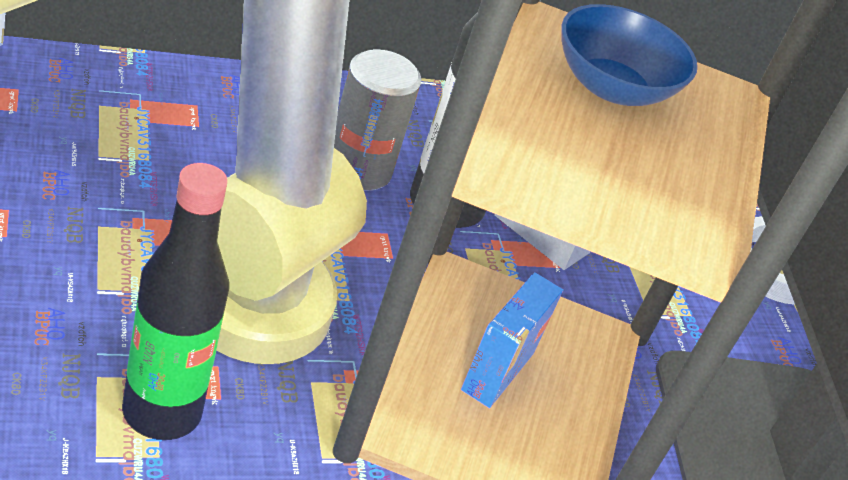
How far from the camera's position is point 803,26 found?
0.894 m

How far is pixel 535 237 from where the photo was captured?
3.856 feet

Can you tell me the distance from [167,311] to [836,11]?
0.610 meters

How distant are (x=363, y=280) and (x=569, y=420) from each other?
0.218 m

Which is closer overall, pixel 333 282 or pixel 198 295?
pixel 198 295

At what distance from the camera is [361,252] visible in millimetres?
1116

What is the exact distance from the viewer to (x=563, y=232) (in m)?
0.765

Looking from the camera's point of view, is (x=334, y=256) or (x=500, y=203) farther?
(x=334, y=256)

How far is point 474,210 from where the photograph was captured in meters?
1.166

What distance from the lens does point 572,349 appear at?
1.077m

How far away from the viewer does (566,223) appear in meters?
0.763

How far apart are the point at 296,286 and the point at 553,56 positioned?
0.269 m

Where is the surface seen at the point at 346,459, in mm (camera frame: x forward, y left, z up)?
(938, 58, -166)

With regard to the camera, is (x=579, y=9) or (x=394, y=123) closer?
(x=579, y=9)

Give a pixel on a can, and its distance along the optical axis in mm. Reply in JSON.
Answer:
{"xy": [376, 114], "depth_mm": 1112}

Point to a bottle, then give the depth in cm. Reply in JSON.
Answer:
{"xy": [179, 313], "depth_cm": 82.4}

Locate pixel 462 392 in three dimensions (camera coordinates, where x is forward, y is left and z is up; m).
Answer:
(1.008, -0.031, -0.124)

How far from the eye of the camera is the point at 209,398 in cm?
95.4

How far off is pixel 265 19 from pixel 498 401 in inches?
14.66
